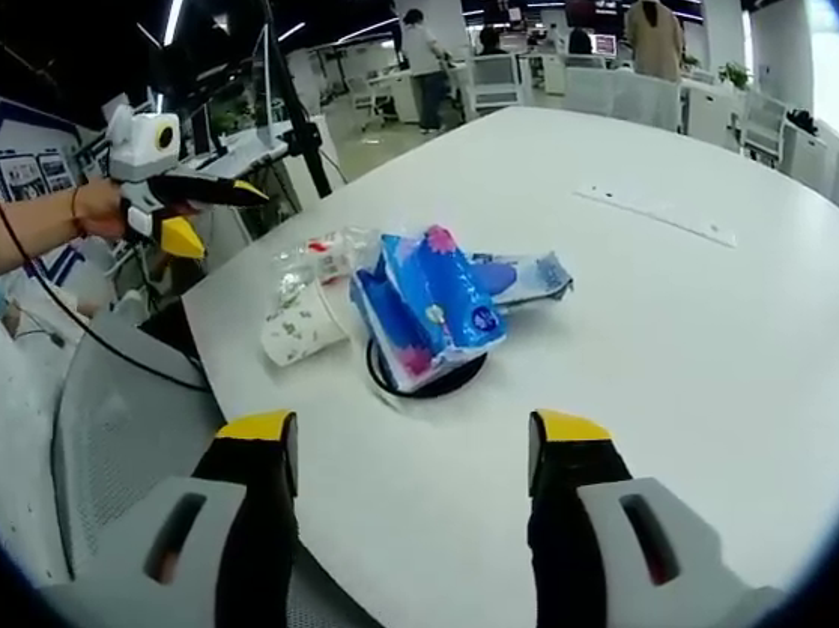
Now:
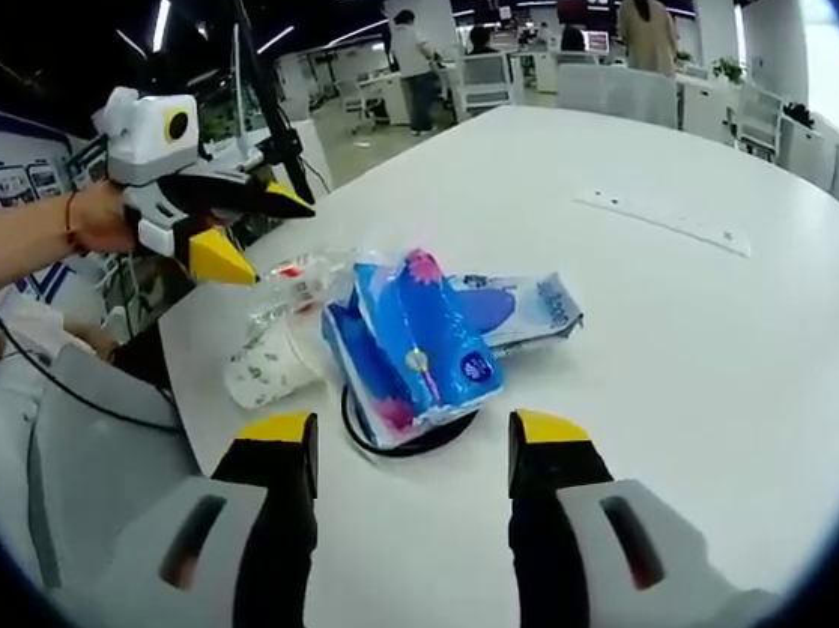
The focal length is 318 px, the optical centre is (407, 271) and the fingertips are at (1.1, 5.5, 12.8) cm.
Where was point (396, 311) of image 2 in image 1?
[416, 276]
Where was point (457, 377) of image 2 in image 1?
[468, 327]
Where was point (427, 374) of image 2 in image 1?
[444, 325]
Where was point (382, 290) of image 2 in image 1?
[405, 258]
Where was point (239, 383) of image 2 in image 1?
[274, 340]
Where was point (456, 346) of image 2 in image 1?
[467, 302]
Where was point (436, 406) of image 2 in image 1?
[452, 345]
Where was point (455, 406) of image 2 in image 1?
[468, 348]
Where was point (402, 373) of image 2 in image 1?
[422, 322]
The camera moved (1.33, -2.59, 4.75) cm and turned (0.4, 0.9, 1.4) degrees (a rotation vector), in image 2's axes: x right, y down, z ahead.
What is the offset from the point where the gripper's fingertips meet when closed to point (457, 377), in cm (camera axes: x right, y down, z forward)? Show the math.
In image 1: (468, 327)
Lens distortion: too large to triangulate
Depth: about 20.1 cm
Right of the camera: about 3.4 cm
Down from the camera: about 7.1 cm
Offset = (right, down, depth) - fingertips = (3.4, 7.1, 20.1) - (1.1, 5.5, 12.8) = (2.3, 1.6, 7.3) cm
Between the fingers? no
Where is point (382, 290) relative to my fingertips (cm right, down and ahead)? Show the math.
In image 1: (405, 258)
Lens distortion: small
With the camera's turn undone = (405, 258) rotated by (-0.4, -0.9, -1.4) degrees = (400, 260)
Parallax in y = 260 - 290 = -30 px
Pixels from centre = 260 - 271 = -11 px
Depth = (focal length * move down - pixels from centre * move ahead) / parallax = (318 * (-2.59) - (-11) * 4.75) / (-30) = (-823.62 - (-52.25)) / (-30) = -771.37 / (-30) = 25.7 cm
Right of the camera = (x - centre x) * depth / focal length = (382 - 407) * 25.7 / 318 = -2.0 cm
Down from the camera = (y - centre y) * depth / focal length = (290 - 271) * 25.7 / 318 = 1.5 cm
Offset = (right, down, depth) - fingertips = (-2.0, 1.5, 25.7) - (1.1, 5.5, 12.8) = (-3.1, -4.0, 12.9) cm
Between the fingers? no
